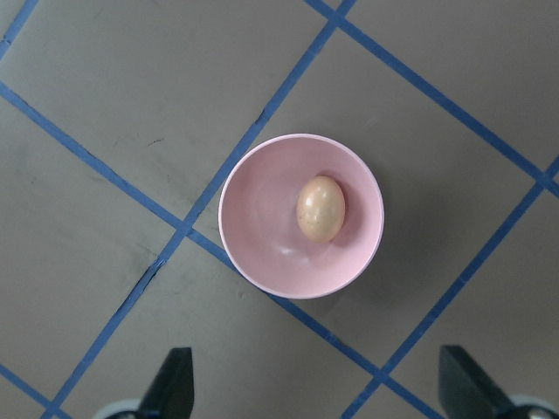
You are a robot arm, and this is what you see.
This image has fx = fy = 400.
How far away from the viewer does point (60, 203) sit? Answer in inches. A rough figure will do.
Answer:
16 inches
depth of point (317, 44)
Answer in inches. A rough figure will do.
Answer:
15 inches
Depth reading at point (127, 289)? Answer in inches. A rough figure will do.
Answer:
16 inches
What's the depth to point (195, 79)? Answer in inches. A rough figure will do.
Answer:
15 inches
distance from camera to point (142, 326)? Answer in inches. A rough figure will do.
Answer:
16 inches
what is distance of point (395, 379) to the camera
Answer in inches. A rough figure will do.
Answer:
16 inches
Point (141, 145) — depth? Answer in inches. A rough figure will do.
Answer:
15 inches
